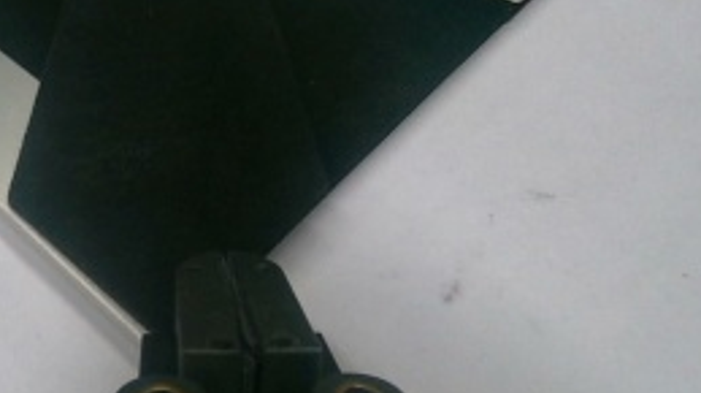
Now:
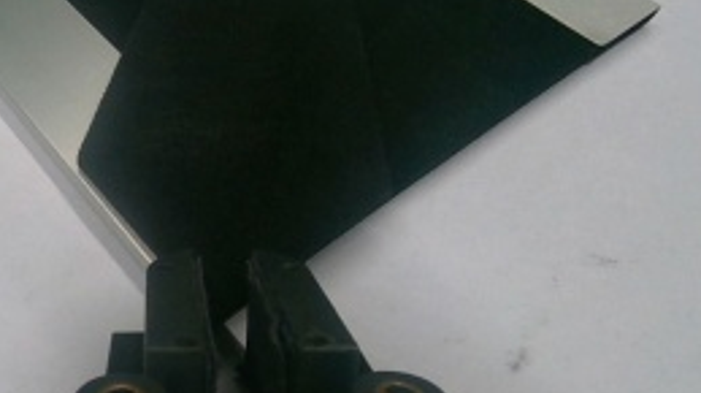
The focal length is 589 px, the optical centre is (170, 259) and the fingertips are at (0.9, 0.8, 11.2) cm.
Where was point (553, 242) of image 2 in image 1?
[486, 183]
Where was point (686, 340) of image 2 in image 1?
[617, 266]
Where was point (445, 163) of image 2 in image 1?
[379, 145]
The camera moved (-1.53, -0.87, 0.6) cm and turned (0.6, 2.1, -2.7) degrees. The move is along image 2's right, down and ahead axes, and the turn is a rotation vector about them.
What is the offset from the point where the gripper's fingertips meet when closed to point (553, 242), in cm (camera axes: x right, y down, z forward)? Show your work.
In image 1: (486, 183)
Lens distortion: small
With the camera's turn undone = (486, 183) rotated by (-0.6, -2.1, 2.7) degrees = (461, 205)
Disparity in x = 461 − 553 = -92 px
Pixels from centre = 461 − 170 = 291 px
Depth = (focal length × move right − pixels from centre × move ahead) ÷ disparity = (589 × (-1.53) − 291 × 0.6) ÷ (-92) = (-901.17 − 174.6) ÷ (-92) = -1075.77 ÷ (-92) = 11.7 cm
Right of the camera = (x − centre x) × depth ÷ focal length = (553 − 170) × 11.7 ÷ 589 = 7.6 cm
Down from the camera = (y − centre y) × depth ÷ focal length = (242 − 259) × 11.7 ÷ 589 = -0.3 cm
Offset = (right, down, depth) − fingertips = (7.6, -0.3, 11.7) − (0.9, 0.8, 11.2) = (6.7, -1.1, 0.5) cm
If I closed now, would that point be between the fingertips? no
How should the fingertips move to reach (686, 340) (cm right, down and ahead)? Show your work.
In image 1: (617, 266)
Lens distortion: small
With the camera's turn undone = (617, 266) rotated by (-0.6, -2.1, 2.7) degrees = (583, 292)
Disparity in x = 583 − 686 = -103 px
Pixels from centre = 583 − 170 = 413 px
Depth = (focal length × move right − pixels from centre × move ahead) ÷ disparity = (589 × (-1.53) − 413 × 0.6) ÷ (-103) = (-901.17 − 247.8) ÷ (-103) = -1148.97 ÷ (-103) = 11.2 cm
Right of the camera = (x − centre x) × depth ÷ focal length = (686 − 170) × 11.2 ÷ 589 = 9.8 cm
Down from the camera = (y − centre y) × depth ÷ focal length = (340 − 259) × 11.2 ÷ 589 = 1.5 cm
Offset = (right, down, depth) − fingertips = (9.8, 1.5, 11.2) − (0.9, 0.8, 11.2) = (8.9, 0.7, 0.0) cm
If I closed now, would that point be between the fingertips? no
